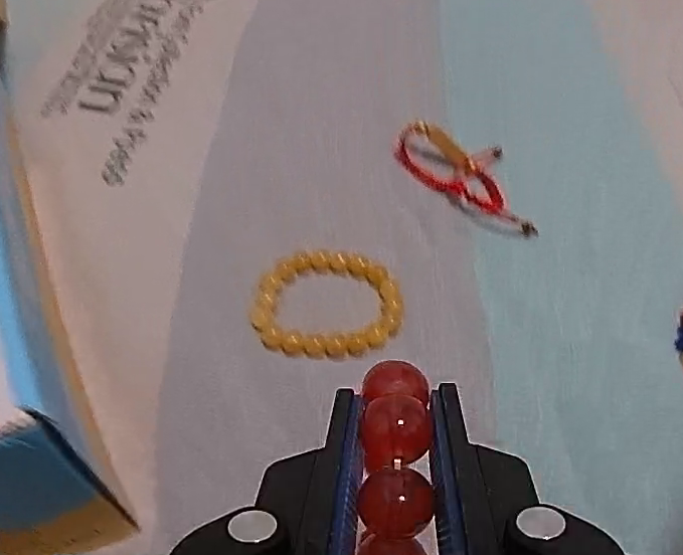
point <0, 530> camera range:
16.2cm.
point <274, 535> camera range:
7.5cm.
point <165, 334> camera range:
27.9cm.
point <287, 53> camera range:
42.0cm.
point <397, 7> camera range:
47.4cm.
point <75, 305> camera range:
28.5cm.
